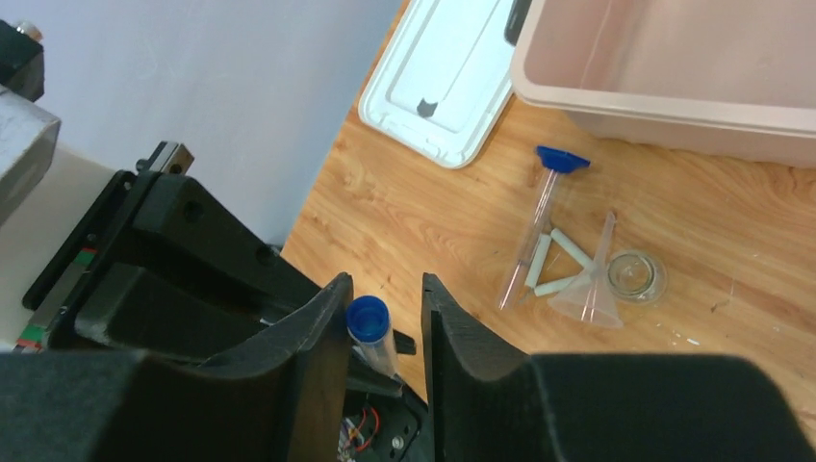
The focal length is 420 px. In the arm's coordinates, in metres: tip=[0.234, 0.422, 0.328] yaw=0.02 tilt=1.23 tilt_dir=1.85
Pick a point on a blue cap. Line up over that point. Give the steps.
Blue cap: pixel (367, 319)
Where the gripper would land: (591, 322)
Error right in the picture ≈ 0.006 m (measured in the arm's xy plane; from this camera angle, the point appears left of the landing spot)
Error up in the picture ≈ -0.014 m
Picture right, in the arm's axes = (cos(yaw), sin(yaw)) = (cos(0.02), sin(0.02)) = (1.000, 0.020)
Picture up, in the arm's axes = (-sin(yaw), cos(yaw)) = (-0.020, 1.000)
Move = error right * picture right + error up * picture up = 0.006 * (1.000, 0.020) + (-0.014) * (-0.020, 1.000) = (0.006, -0.014) m
Goal = tip + move = (0.234, 0.422) + (0.006, -0.014) = (0.240, 0.408) m
Distance to move = sqrt(0.006^2 + (-0.014)^2) = 0.015 m
Lined up before moving (within 0.02 m)? 0.015 < 0.02, so yes
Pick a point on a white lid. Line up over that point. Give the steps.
White lid: pixel (443, 87)
Where the gripper would land: (591, 322)
Error right in the picture ≈ -0.141 m
Error up in the picture ≈ 0.302 m
Picture right, in the arm's axes = (cos(yaw), sin(yaw)) = (cos(0.02), sin(0.02)) = (1.000, 0.020)
Picture up, in the arm's axes = (-sin(yaw), cos(yaw)) = (-0.020, 1.000)
Move = error right * picture right + error up * picture up = -0.141 * (1.000, 0.020) + 0.302 * (-0.020, 1.000) = (-0.147, 0.299) m
Goal = tip + move = (0.234, 0.422) + (-0.147, 0.299) = (0.087, 0.721) m
Distance to move = sqrt((-0.147)^2 + 0.299^2) = 0.333 m
Lined up before moving (within 0.02 m)? 0.333 >= 0.02, so no
